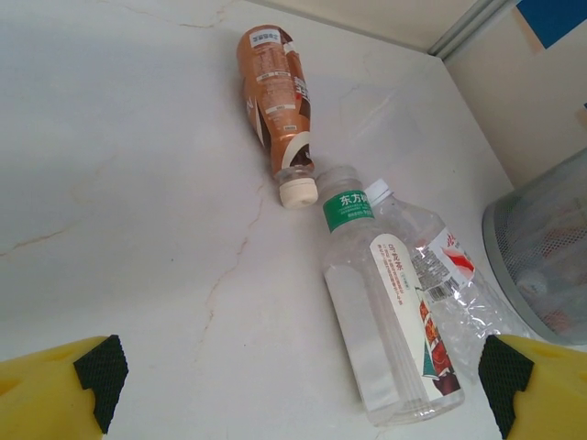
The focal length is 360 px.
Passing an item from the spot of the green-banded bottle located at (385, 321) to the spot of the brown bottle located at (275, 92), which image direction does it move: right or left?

Left

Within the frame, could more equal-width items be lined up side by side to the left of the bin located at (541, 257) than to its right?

Yes

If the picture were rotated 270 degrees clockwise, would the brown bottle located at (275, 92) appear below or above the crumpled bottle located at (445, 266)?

Below

